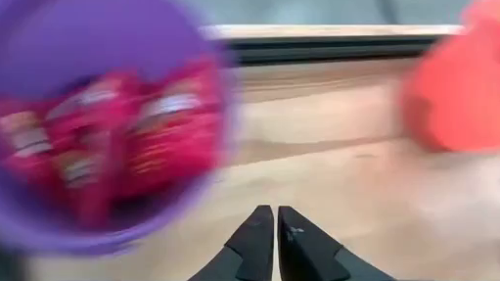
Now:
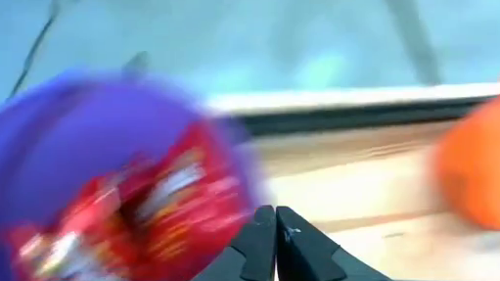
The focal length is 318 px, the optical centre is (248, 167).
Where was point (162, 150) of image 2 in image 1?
[168, 54]
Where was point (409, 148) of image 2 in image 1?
[380, 79]
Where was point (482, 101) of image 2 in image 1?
[446, 39]
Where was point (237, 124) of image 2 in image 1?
[225, 49]
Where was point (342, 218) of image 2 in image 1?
[316, 141]
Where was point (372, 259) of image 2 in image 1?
[344, 175]
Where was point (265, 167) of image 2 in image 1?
[252, 91]
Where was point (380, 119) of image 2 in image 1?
[356, 52]
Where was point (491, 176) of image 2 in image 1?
[448, 102]
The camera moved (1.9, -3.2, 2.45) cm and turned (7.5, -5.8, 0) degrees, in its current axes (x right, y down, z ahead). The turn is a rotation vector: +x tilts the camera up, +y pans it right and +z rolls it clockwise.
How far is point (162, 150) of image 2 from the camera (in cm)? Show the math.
Same point in image 1: (168, 54)
Lens distortion: small
Without the rotation = (168, 54) rotated by (-7.5, 5.8, 0) degrees = (204, 101)
Parallax in y = 101 - 150 = -49 px
Pixels from centre = 101 - 167 = -66 px
Depth = (focal length * move down - pixels from centre * move ahead) / parallax = (318 * (-3.2) - (-66) * 2.45) / (-49) = (-1017.6 - (-161.7)) / (-49) = -855.9 / (-49) = 17.5 cm
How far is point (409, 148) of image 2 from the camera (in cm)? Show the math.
Same point in image 1: (380, 79)
Lens distortion: small
Without the rotation = (380, 79) rotated by (-7.5, 5.8, 0) degrees = (415, 119)
Parallax in y = 119 - 148 = -29 px
Pixels from centre = 119 - 167 = -48 px
Depth = (focal length * move down - pixels from centre * move ahead) / parallax = (318 * (-3.2) - (-48) * 2.45) / (-29) = (-1017.6 - (-117.6)) / (-29) = -900 / (-29) = 31.0 cm
